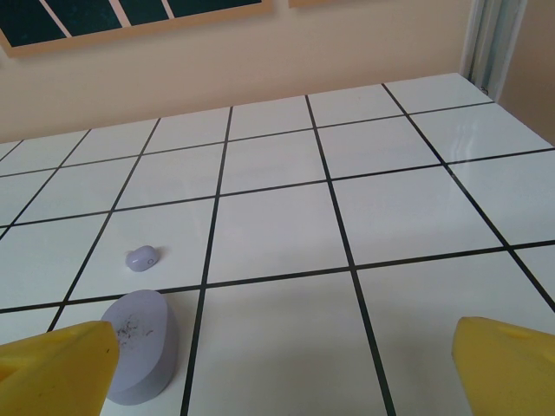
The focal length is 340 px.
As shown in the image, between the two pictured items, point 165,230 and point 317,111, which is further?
point 317,111

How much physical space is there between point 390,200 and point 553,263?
108 mm

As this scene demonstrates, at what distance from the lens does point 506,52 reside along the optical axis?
41.1 cm

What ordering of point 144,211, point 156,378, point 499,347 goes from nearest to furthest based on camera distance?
point 499,347 < point 156,378 < point 144,211

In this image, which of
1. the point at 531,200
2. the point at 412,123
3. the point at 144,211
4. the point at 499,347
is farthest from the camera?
the point at 412,123

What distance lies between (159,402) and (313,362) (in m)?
0.08

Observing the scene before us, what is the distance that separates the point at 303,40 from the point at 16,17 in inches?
13.25

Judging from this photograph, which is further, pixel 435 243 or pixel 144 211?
pixel 144 211

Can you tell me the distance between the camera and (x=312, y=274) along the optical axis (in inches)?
8.85

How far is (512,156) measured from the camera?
0.29 m

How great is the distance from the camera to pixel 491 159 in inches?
11.44

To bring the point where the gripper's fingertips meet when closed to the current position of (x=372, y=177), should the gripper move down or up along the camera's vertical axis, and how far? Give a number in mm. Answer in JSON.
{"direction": "up", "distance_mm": 64}

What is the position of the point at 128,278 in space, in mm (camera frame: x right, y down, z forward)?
(-107, 48, 245)

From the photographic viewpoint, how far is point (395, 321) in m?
0.19

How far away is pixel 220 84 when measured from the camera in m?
0.45

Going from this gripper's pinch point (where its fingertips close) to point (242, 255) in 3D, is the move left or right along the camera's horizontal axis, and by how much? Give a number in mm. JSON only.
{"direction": "left", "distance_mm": 27}

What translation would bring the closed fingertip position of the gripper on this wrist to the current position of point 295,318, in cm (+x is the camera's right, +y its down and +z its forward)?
(0.9, 2.9, 10.8)

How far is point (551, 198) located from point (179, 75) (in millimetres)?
416

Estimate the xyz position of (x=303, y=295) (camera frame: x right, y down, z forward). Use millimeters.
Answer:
(17, 52, 212)

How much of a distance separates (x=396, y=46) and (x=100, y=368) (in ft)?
1.56

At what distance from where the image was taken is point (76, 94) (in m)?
0.45

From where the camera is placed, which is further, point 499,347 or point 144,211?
point 144,211

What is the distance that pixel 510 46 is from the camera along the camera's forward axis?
40.5 cm

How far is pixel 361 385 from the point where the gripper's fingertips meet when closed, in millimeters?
99

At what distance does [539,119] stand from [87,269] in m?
0.47

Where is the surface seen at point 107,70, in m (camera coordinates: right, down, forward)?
(-0.218, -0.180, 0.434)

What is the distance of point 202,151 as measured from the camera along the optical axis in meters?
0.38
